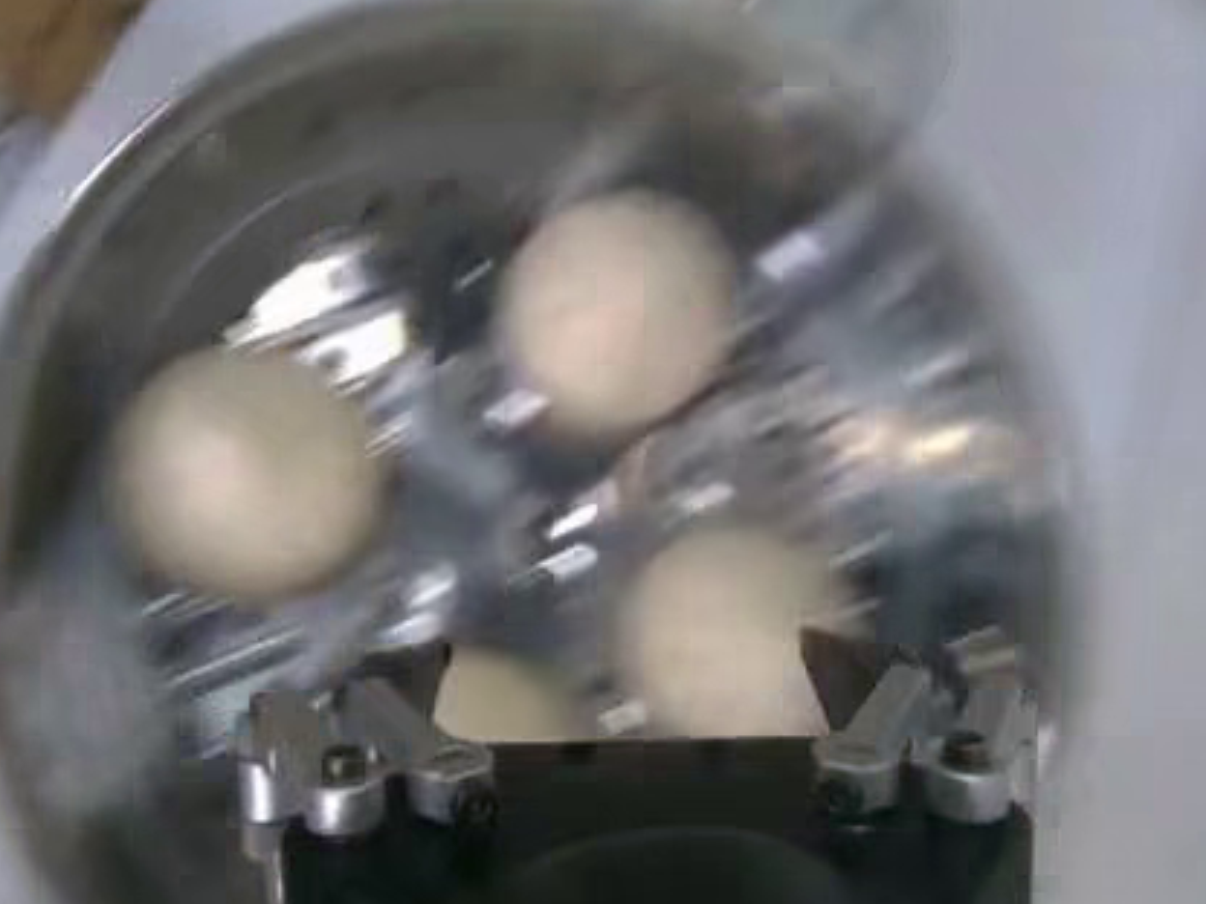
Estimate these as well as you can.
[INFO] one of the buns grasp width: 3.0 inches.
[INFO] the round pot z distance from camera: 10.4 inches.
